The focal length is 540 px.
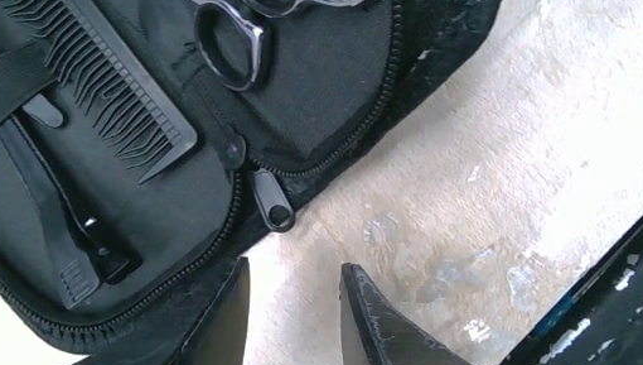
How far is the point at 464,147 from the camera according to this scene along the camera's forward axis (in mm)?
157

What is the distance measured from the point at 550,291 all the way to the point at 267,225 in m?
0.084

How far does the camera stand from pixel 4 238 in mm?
175

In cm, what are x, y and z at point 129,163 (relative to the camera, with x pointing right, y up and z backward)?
(-5.9, 0.6, -16.5)

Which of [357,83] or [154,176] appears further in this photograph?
[154,176]

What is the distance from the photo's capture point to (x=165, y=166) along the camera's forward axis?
0.159 m

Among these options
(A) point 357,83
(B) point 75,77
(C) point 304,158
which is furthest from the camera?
(B) point 75,77

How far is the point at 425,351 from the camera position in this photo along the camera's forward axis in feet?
0.280

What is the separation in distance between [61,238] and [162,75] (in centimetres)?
5.5

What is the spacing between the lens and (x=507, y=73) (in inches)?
6.03

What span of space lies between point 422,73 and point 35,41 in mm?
126

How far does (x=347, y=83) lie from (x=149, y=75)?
2.68 inches

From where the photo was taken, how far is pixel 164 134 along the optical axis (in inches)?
6.28

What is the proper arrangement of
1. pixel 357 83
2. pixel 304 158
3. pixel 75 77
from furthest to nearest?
pixel 75 77 > pixel 304 158 > pixel 357 83

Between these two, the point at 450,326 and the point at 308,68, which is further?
the point at 450,326

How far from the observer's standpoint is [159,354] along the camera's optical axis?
3.26 inches

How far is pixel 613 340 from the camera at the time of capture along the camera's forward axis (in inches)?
5.95

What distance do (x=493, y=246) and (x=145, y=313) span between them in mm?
108

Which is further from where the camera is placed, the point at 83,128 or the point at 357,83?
the point at 83,128

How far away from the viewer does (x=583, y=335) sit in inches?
6.02

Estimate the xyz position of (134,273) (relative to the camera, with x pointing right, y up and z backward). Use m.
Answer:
(-0.060, -0.029, -0.172)

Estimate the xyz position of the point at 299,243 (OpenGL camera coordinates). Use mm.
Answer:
(-7, -19, -169)

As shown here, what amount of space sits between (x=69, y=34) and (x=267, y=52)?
0.228ft
